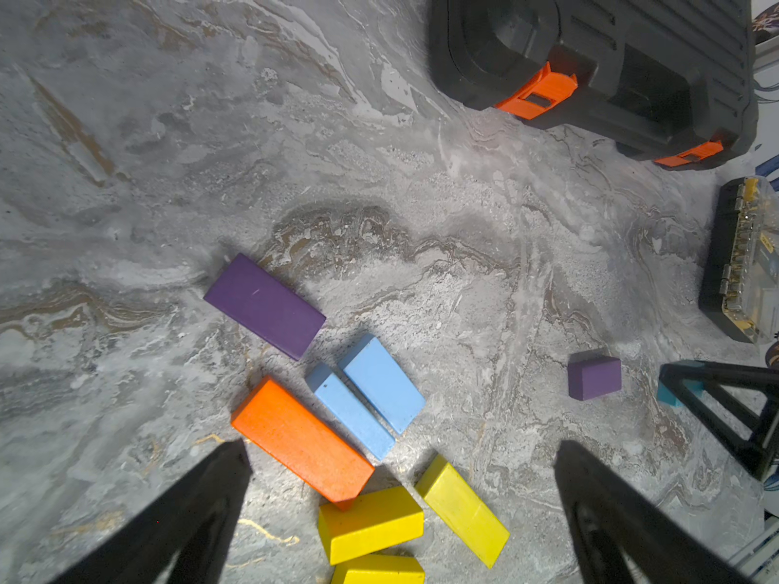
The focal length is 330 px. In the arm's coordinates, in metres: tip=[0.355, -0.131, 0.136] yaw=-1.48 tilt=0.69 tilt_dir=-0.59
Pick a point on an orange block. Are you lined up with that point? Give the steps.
Orange block: pixel (273, 420)
Where the gripper would land if lowered vertically: (321, 383)
Error right in the picture ≈ -0.023 m
Error up in the picture ≈ -0.020 m
Picture right, in the arm's axes = (cos(yaw), sin(yaw)) = (cos(-1.48), sin(-1.48)) = (0.091, -0.996)
Picture up, in the arm's axes = (-sin(yaw), cos(yaw)) = (0.996, 0.091)
Move = error right * picture right + error up * picture up = -0.023 * (0.091, -0.996) + (-0.020) * (0.996, 0.091) = (-0.022, 0.021) m
Target = tip + move = (0.355, -0.131) + (-0.022, 0.021) = (0.333, -0.110) m
Distance to move = sqrt((-0.022)^2 + 0.021^2) = 0.030 m
Lined up (within 0.02 m)? 0.030 >= 0.02, so no
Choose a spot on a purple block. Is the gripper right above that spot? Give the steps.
Purple block: pixel (248, 295)
Where the gripper would land if lowered vertically: (321, 383)
Error right in the picture ≈ -0.037 m
Error up in the picture ≈ 0.046 m
Picture right, in the arm's axes = (cos(yaw), sin(yaw)) = (cos(-1.48), sin(-1.48)) = (0.091, -0.996)
Picture up, in the arm's axes = (-sin(yaw), cos(yaw)) = (0.996, 0.091)
Move = error right * picture right + error up * picture up = -0.037 * (0.091, -0.996) + 0.046 * (0.996, 0.091) = (0.042, 0.041) m
Target = tip + move = (0.355, -0.131) + (0.042, 0.041) = (0.397, -0.090) m
Distance to move = sqrt(0.042^2 + 0.041^2) = 0.059 m
Lined up (within 0.02 m)? 0.059 >= 0.02, so no
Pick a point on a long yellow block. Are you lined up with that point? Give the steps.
Long yellow block: pixel (445, 491)
Where the gripper would land if lowered vertically: (321, 383)
Error right in the picture ≈ 0.094 m
Error up in the picture ≈ -0.087 m
Picture right, in the arm's axes = (cos(yaw), sin(yaw)) = (cos(-1.48), sin(-1.48)) = (0.091, -0.996)
Picture up, in the arm's axes = (-sin(yaw), cos(yaw)) = (0.996, 0.091)
Move = error right * picture right + error up * picture up = 0.094 * (0.091, -0.996) + (-0.087) * (0.996, 0.091) = (-0.078, -0.102) m
Target = tip + move = (0.355, -0.131) + (-0.078, -0.102) = (0.277, -0.233) m
Distance to move = sqrt((-0.078)^2 + (-0.102)^2) = 0.128 m
Lined up (within 0.02 m)? 0.128 >= 0.02, so no
